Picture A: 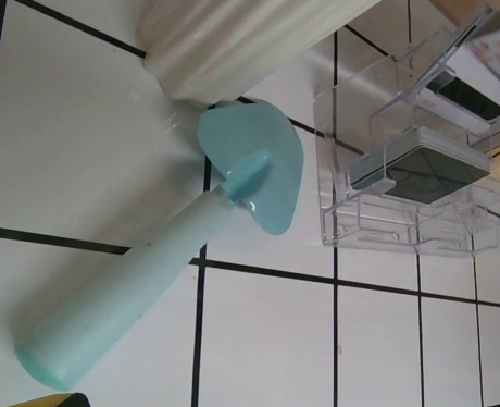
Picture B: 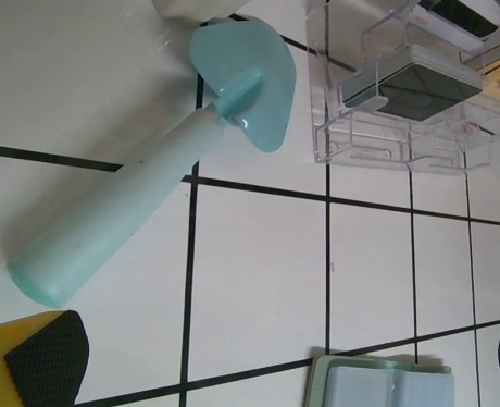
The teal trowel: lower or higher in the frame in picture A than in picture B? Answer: Lower.
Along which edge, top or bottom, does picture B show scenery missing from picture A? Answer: Bottom.
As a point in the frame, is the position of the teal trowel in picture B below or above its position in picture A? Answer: Above.
